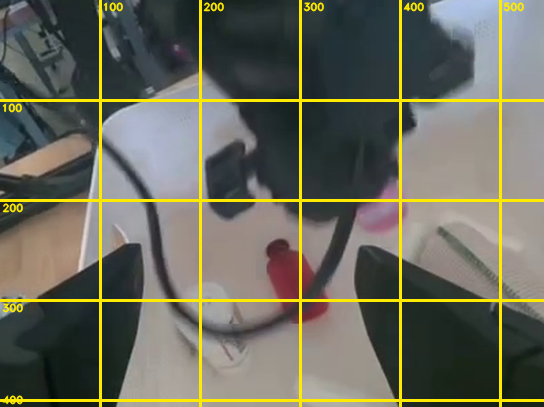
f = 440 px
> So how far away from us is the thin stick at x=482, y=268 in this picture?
387 mm.
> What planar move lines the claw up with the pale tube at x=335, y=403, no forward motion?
Right by 93 mm, down by 237 mm.
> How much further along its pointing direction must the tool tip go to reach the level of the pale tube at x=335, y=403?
183 mm.
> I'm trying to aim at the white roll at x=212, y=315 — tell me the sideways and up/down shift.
Left by 9 mm, down by 167 mm.
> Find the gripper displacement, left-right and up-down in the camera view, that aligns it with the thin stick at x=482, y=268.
Right by 229 mm, down by 143 mm.
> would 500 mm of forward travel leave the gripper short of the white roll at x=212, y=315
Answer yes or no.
No.
